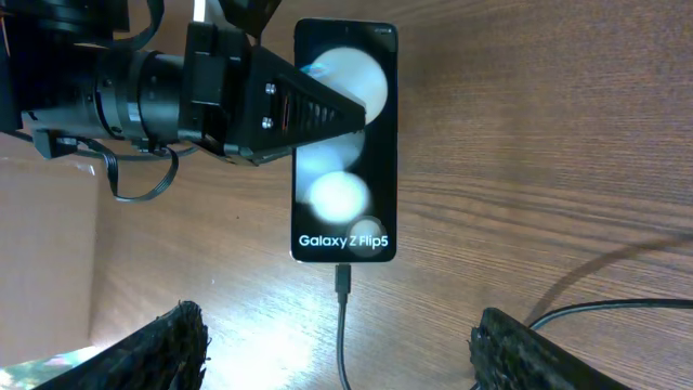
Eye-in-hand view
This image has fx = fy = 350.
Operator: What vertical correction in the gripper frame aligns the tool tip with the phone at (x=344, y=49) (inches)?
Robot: up 2.4
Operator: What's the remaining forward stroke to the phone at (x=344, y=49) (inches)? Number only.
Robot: 7.3
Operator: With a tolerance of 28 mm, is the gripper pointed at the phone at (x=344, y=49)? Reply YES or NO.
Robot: NO
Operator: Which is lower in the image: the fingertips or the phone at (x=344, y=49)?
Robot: the fingertips
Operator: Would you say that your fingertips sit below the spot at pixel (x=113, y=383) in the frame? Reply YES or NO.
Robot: NO
